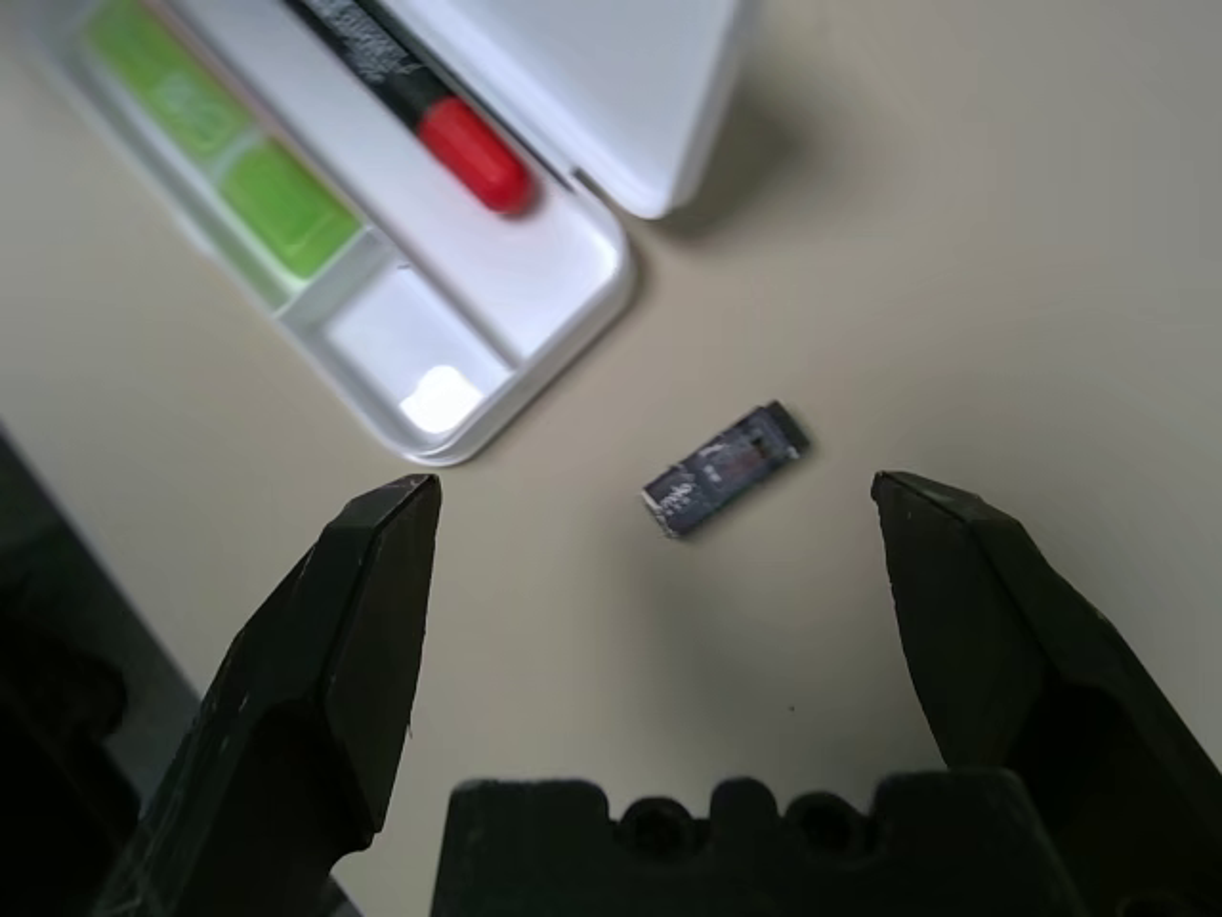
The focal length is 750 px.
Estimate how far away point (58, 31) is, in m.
0.237
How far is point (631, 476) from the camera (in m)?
0.207
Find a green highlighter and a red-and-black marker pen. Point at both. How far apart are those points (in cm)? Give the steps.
Green highlighter: at (291, 211), depth ≈ 21.3 cm
Red-and-black marker pen: at (455, 134), depth ≈ 20.6 cm
Gap across the image ≈ 5.2 cm
Depth gap = 21.3 - 20.6 = 0.7 cm
Total distance = √(gap across the image² + depth gap²) = √(5.2² + 0.7²) = 5.2 cm
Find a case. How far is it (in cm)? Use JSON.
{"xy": [434, 306], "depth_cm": 21.5}
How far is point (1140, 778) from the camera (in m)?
0.069
